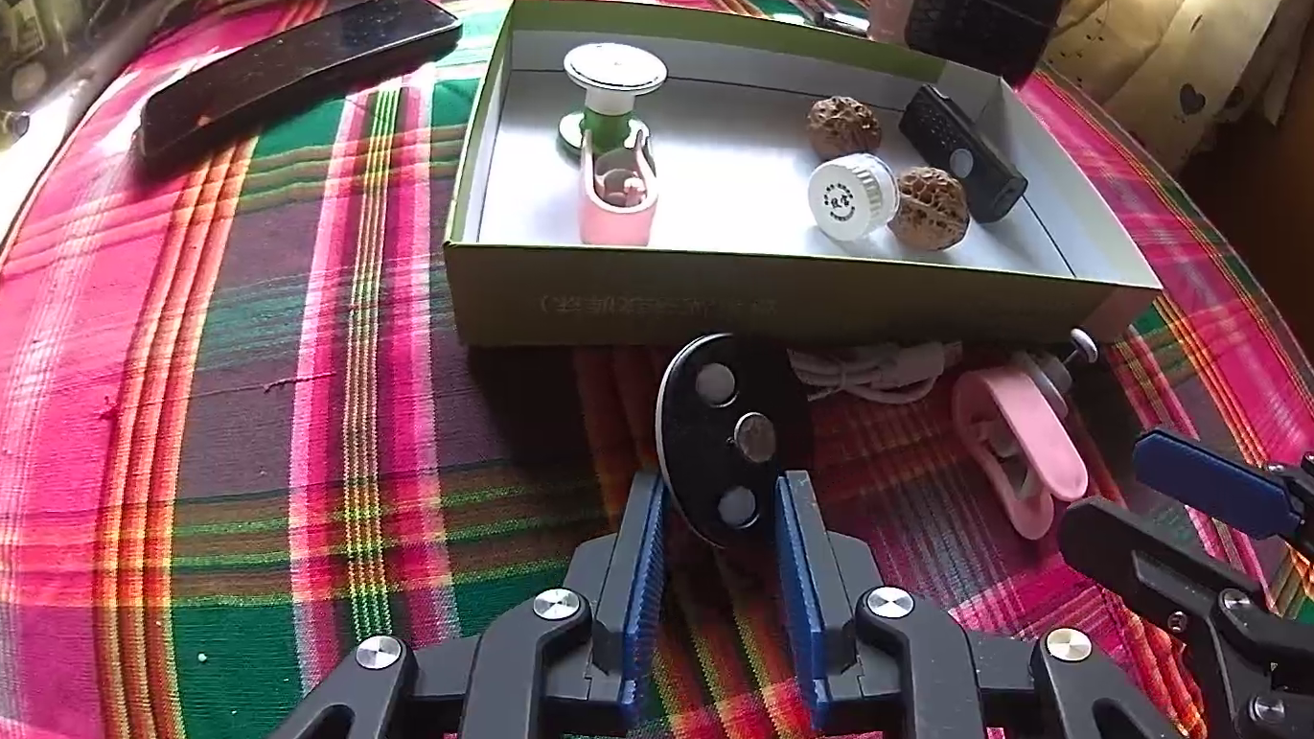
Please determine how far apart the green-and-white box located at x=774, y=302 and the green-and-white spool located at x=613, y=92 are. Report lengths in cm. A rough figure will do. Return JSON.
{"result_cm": 9}
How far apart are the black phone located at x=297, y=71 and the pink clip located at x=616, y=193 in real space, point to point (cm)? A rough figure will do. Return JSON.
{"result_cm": 17}
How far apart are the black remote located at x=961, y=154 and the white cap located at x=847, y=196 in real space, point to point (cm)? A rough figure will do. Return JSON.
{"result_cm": 8}
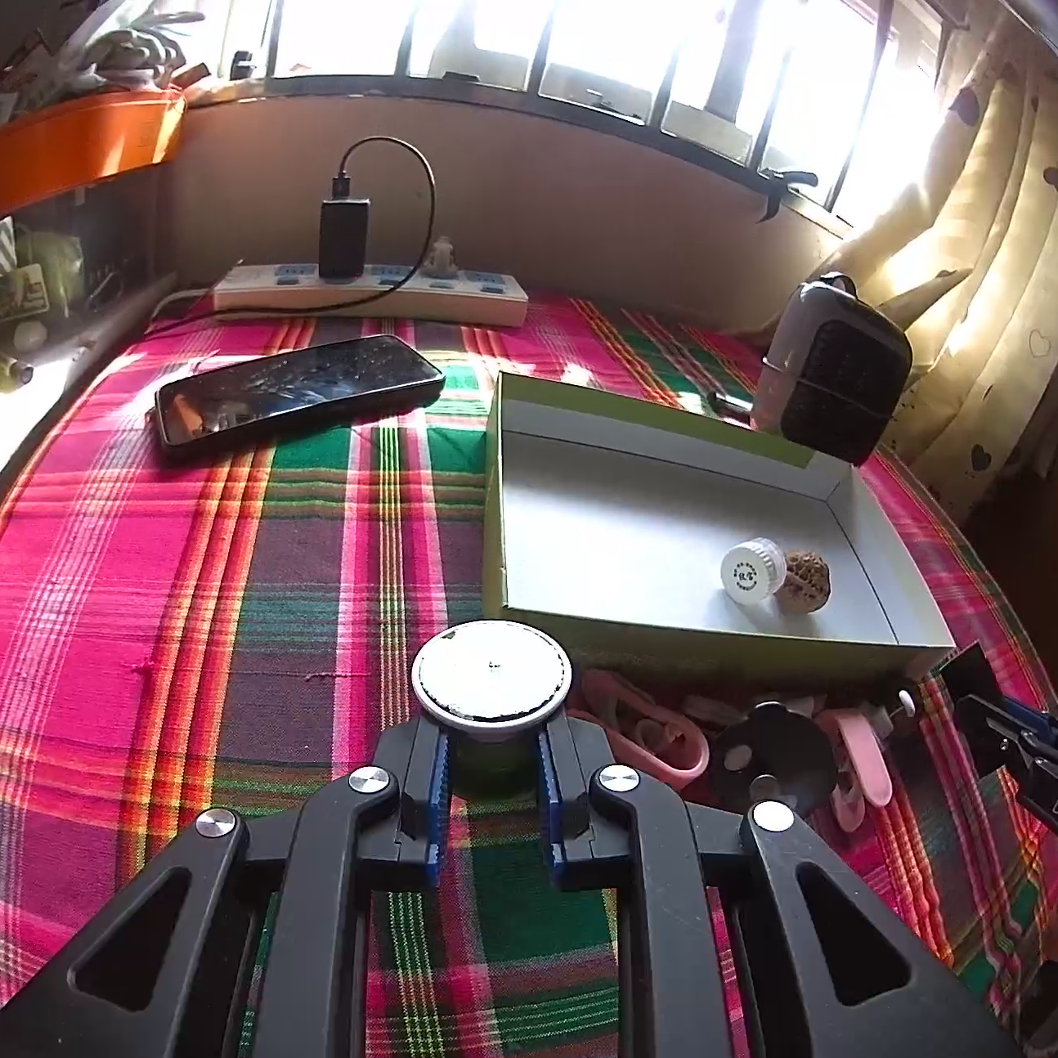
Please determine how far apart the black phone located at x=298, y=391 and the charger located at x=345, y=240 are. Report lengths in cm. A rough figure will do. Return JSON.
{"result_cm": 18}
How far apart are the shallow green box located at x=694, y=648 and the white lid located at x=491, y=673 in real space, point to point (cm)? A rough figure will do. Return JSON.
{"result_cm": 8}
